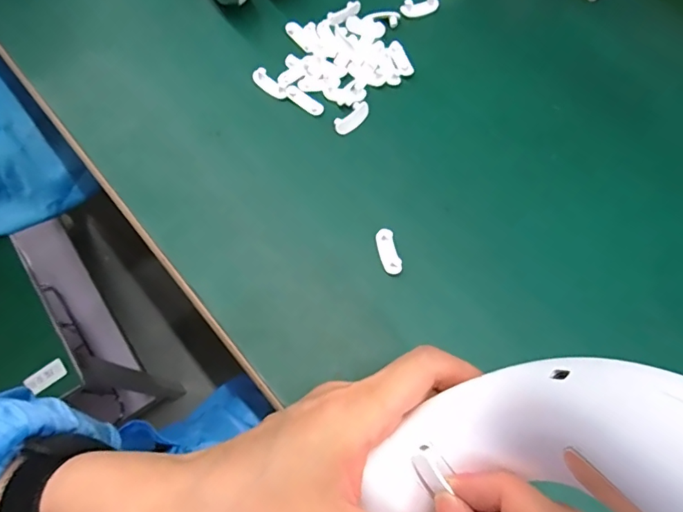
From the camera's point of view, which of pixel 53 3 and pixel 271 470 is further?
pixel 53 3

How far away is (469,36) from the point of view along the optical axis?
1.117 ft

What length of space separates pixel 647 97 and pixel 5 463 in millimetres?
409

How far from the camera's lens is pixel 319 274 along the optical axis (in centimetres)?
28.4

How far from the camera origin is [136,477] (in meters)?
0.189

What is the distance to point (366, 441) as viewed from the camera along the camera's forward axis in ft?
0.580

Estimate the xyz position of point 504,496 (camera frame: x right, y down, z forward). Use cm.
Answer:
(5.3, 7.9, 16.0)

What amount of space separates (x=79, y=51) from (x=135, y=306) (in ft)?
2.588

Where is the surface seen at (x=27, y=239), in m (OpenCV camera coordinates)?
(-0.579, -0.031, 0.898)

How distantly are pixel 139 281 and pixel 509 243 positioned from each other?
0.942 meters

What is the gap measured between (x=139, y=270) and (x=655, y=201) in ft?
3.297

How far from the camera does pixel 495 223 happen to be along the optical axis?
0.950 feet

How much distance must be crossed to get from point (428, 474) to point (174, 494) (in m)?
0.094

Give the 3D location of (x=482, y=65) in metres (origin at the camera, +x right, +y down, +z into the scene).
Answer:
(0.095, -0.129, 0.330)

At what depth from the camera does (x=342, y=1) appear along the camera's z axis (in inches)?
13.57

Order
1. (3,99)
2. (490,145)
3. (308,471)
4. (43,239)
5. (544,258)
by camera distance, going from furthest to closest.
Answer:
(43,239) → (3,99) → (490,145) → (544,258) → (308,471)

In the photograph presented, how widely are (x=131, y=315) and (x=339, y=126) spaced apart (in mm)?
880

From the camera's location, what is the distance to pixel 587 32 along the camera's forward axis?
343 mm

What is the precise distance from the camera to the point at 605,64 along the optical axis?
33.1 cm

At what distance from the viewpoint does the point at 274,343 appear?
269 mm

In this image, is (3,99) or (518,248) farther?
(3,99)

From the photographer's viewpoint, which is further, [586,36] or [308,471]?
[586,36]

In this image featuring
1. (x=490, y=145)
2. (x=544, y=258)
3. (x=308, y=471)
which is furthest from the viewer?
(x=490, y=145)
